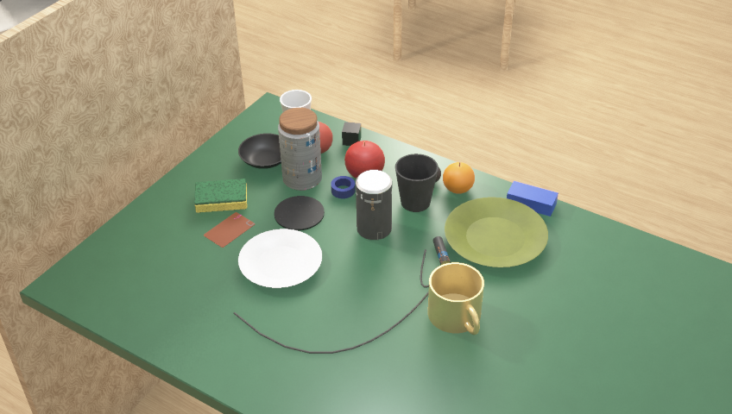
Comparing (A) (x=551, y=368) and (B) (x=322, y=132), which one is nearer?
(A) (x=551, y=368)

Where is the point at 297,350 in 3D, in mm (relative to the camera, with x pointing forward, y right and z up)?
(1579, -114, -239)

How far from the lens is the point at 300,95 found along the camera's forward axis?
6.568 ft

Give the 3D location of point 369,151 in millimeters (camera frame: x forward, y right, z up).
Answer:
(1865, 6, 109)

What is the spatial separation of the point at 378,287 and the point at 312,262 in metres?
0.131

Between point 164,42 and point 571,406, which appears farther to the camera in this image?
point 164,42

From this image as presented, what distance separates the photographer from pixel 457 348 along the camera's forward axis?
158.1 centimetres

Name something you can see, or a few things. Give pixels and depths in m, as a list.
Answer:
- block (533, 197): 1.822 m
- cup (416, 190): 1.788 m

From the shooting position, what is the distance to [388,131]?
10.176ft

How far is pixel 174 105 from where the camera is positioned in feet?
6.594

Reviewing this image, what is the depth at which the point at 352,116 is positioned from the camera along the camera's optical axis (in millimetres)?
3165

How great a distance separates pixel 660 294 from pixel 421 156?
1.662 ft

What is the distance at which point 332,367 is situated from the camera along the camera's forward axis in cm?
155.2

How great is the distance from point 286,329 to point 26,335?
0.586m

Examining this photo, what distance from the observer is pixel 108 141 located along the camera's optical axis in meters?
1.870

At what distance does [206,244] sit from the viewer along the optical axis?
177.5cm

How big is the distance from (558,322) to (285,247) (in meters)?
0.511

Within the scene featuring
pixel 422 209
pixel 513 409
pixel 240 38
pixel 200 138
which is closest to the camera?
pixel 513 409
